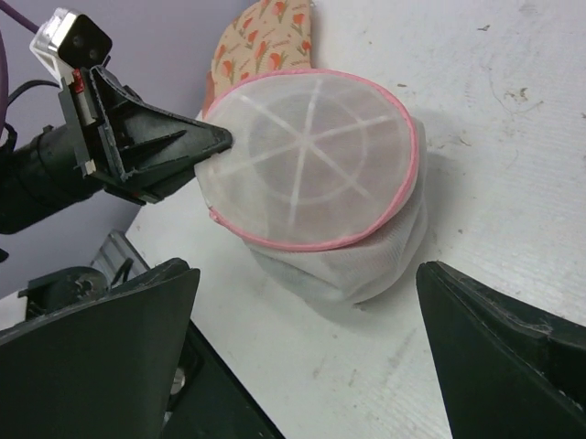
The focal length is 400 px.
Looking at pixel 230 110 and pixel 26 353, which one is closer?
pixel 26 353

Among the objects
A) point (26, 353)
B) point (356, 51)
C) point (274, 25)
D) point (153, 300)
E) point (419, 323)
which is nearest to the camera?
point (26, 353)

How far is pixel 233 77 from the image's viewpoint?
1.849ft

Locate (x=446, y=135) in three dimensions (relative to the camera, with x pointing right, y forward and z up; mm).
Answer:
(140, 353, 76)

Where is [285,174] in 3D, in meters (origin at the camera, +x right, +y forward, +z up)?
(-0.005, 0.291, 0.033)

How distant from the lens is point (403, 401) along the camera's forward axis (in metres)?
0.29

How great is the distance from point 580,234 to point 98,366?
287mm

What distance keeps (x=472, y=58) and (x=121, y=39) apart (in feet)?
1.74

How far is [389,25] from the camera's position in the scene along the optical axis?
0.47 m

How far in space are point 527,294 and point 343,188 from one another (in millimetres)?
144

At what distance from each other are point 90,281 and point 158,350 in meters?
0.36

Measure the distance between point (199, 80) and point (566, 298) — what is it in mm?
665

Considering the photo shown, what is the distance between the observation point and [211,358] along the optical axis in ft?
1.43

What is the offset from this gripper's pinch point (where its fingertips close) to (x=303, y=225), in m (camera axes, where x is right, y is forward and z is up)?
(0.003, 0.135, 0.014)

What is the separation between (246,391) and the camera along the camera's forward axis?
38.7cm

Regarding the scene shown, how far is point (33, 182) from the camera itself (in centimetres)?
30.7

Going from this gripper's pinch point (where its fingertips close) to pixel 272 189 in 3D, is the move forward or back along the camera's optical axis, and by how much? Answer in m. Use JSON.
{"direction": "forward", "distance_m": 0.141}

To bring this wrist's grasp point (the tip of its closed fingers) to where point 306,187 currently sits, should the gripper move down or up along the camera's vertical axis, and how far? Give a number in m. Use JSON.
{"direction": "up", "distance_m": 0.041}

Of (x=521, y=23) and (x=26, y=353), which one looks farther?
(x=521, y=23)

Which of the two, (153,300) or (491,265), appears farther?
(491,265)

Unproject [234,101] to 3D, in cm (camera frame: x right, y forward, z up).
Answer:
(-4.5, 31.1, 9.1)

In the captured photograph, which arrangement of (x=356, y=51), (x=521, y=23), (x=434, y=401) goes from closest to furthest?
1. (x=434, y=401)
2. (x=521, y=23)
3. (x=356, y=51)

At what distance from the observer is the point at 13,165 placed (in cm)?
30.8

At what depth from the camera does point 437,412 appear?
0.878 feet

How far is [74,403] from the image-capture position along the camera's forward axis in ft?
0.26

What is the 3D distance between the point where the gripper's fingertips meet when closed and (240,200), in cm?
15.2

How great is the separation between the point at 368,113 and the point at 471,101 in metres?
0.12
